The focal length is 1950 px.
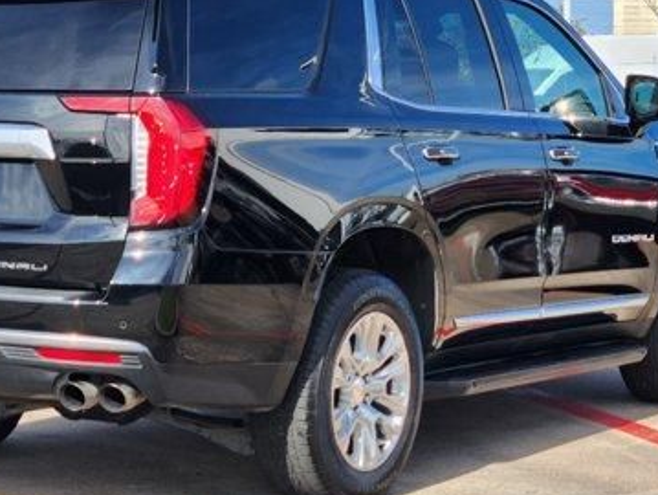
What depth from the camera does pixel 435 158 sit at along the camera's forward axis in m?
7.22

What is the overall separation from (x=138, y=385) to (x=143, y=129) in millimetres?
807

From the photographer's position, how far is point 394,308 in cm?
697

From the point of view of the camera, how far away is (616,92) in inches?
351

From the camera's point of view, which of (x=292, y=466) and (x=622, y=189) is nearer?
(x=292, y=466)

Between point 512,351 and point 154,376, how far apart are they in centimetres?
229

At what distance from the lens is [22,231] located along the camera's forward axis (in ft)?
20.3

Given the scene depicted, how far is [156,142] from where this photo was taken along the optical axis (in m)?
6.10

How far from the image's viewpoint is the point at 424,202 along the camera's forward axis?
7.12 metres

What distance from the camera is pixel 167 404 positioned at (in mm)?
6199

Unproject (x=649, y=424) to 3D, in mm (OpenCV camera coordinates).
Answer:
(1435, 792, 8818)

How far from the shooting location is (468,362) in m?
7.76

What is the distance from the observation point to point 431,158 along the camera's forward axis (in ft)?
23.6

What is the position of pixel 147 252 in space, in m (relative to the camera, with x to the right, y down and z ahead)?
(-0.57, 0.01, 6.07)

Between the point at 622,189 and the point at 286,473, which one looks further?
the point at 622,189

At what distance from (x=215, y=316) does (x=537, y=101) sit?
2.47 metres

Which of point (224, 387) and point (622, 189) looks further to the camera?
point (622, 189)

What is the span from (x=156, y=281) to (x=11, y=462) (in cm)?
197

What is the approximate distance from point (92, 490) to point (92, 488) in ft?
0.10

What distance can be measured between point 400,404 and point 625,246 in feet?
6.34

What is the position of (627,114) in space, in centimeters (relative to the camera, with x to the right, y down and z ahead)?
(135, -60, 886)
